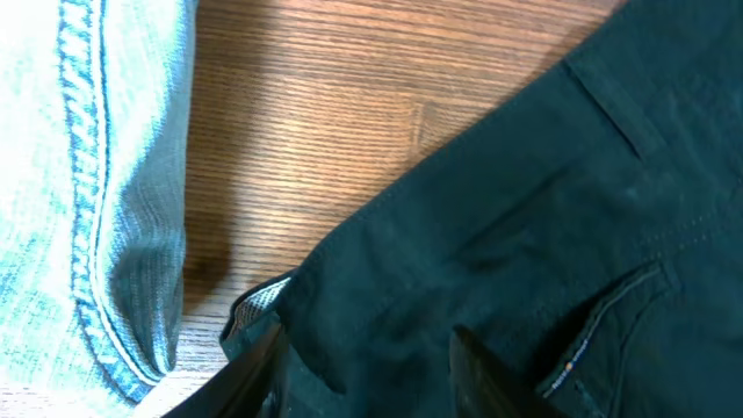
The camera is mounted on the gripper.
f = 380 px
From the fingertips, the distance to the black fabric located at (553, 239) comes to 10 cm.
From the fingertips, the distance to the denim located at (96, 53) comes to 10 cm.
